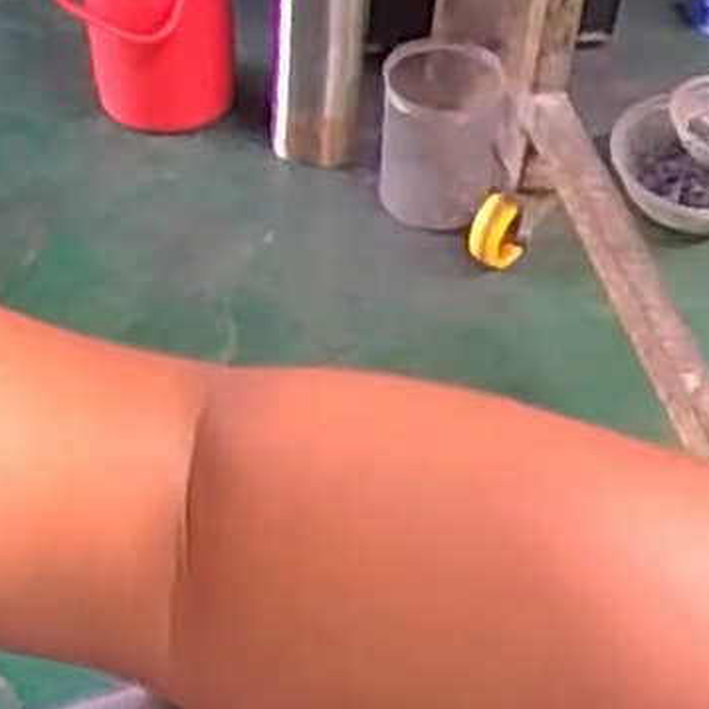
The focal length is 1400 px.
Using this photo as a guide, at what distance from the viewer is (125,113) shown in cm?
130.7

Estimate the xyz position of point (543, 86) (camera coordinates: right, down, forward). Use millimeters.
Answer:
(153, -216, 1126)

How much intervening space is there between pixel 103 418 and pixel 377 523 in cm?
7.3

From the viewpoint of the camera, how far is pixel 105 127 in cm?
131.5

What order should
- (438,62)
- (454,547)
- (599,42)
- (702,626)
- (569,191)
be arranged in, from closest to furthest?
1. (702,626)
2. (454,547)
3. (569,191)
4. (438,62)
5. (599,42)

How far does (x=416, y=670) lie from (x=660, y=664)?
0.189 ft

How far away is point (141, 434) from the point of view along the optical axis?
0.319m

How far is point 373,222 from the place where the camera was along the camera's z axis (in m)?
1.270

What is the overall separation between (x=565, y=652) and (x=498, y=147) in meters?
0.971

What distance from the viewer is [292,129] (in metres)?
1.262

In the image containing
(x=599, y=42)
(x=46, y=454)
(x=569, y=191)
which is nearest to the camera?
(x=46, y=454)

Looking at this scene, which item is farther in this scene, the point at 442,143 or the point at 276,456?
the point at 442,143

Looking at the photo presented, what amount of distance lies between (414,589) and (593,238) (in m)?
0.772

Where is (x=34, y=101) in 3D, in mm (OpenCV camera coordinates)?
(-304, -240, 1348)

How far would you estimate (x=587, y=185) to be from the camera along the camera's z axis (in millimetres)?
1039

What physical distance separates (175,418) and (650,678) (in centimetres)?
13.1

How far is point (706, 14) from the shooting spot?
1.465 metres

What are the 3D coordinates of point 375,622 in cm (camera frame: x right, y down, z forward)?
(0.4, 5.5, 28.8)

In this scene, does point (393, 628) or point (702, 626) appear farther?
point (393, 628)

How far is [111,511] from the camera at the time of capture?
30.7cm

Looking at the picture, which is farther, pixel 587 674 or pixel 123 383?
pixel 123 383

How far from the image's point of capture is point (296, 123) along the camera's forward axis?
1256mm

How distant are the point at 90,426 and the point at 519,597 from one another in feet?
0.358
